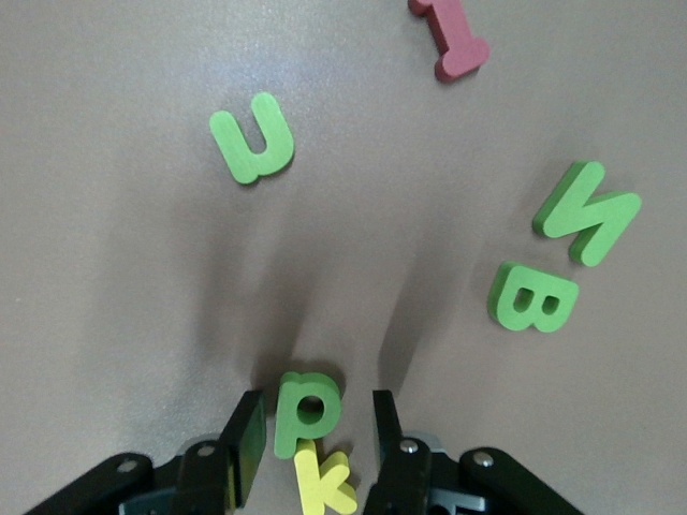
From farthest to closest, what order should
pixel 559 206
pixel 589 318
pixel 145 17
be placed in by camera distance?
pixel 589 318
pixel 559 206
pixel 145 17

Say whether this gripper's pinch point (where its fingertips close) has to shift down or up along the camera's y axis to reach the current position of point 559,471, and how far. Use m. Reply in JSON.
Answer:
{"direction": "down", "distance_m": 0.036}

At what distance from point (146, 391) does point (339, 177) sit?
4.19 inches

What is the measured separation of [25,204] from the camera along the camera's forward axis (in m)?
0.135

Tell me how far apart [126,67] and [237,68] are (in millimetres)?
35

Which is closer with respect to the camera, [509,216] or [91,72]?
[91,72]

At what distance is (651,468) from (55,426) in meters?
0.256

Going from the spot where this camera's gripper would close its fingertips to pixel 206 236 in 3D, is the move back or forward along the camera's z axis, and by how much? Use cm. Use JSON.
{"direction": "back", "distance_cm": 1.9}

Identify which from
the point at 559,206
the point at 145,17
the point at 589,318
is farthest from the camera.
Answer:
the point at 589,318

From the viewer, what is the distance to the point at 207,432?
0.161m

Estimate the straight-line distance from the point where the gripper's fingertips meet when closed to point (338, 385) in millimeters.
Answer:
13

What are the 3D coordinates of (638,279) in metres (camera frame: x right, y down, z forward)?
(0.121, 0.008, 0.170)

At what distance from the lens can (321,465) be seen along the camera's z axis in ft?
0.550

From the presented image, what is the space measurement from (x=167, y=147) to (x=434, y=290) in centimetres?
10.7

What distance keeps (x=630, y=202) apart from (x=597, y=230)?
0.016 metres

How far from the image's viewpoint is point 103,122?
133 mm

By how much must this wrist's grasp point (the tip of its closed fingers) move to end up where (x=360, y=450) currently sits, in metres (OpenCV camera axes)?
(0.017, 0.019, 0.007)

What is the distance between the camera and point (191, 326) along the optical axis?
0.495 ft

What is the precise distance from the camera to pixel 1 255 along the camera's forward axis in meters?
0.137

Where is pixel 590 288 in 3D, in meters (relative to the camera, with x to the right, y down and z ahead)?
(0.100, 0.012, 0.168)

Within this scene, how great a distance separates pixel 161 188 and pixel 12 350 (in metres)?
0.078

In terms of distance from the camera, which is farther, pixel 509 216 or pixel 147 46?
pixel 509 216

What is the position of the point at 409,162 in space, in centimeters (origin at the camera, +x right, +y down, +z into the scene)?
(2.3, -3.5, 14.8)

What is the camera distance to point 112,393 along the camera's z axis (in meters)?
0.152

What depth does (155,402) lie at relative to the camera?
0.155 meters

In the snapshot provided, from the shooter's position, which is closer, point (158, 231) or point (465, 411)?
point (158, 231)

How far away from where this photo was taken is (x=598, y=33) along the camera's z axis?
5.76 inches
